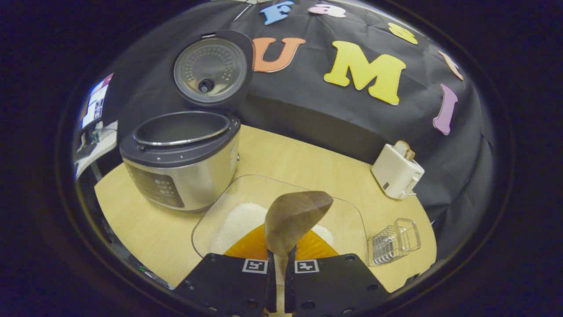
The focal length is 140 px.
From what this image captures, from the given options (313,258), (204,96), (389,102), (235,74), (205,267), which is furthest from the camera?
(389,102)

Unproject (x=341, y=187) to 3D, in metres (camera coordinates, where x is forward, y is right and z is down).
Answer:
(0.417, 0.195, 0.058)

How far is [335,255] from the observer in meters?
0.078

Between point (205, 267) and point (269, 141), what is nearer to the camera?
point (205, 267)

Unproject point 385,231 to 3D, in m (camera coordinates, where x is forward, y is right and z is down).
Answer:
(0.222, 0.229, 0.149)

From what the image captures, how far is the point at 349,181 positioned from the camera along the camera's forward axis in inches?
18.08

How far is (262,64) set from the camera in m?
0.582

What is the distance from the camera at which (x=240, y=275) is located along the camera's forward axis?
0.172 ft

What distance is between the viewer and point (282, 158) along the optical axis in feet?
1.646

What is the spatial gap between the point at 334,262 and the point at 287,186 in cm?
31.2

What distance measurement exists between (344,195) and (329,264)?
1.185 ft

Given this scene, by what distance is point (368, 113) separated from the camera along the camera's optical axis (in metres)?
0.502

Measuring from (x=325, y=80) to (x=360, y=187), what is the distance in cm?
54.5

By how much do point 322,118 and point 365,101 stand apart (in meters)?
0.231

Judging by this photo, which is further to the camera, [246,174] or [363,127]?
[363,127]

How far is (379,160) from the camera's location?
0.514 meters

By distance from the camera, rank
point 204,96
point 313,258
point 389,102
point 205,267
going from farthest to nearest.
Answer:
point 389,102 > point 204,96 > point 313,258 > point 205,267

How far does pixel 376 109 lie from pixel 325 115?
244mm

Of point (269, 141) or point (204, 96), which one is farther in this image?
point (269, 141)

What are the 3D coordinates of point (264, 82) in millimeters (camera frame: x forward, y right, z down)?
(633, -79, -532)

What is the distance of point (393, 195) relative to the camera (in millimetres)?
402

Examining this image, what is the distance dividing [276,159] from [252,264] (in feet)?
1.430

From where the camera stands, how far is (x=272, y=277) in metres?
0.056
